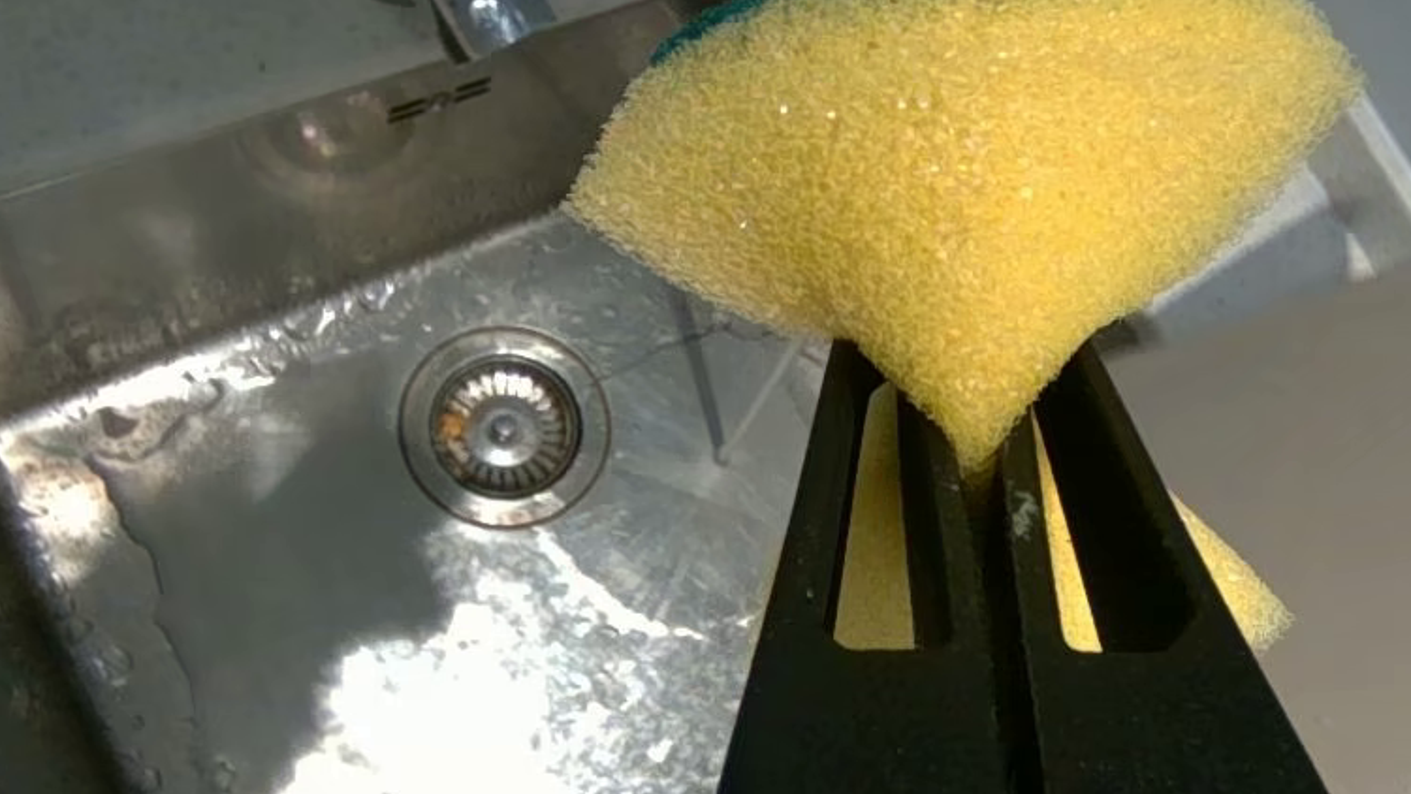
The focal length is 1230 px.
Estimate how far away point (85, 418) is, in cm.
58.9
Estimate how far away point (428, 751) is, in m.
0.59
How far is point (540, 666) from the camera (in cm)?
62.7
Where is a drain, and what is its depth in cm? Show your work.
Location: (505, 414)
Edges: (401, 427), (606, 427)
Size in pixels = 606 - 401 = 205 px
True size ≈ 10.7 cm
Depth = focal length · true size / size in pixels = 1230 · 10.7 / 205 = 64.2 cm
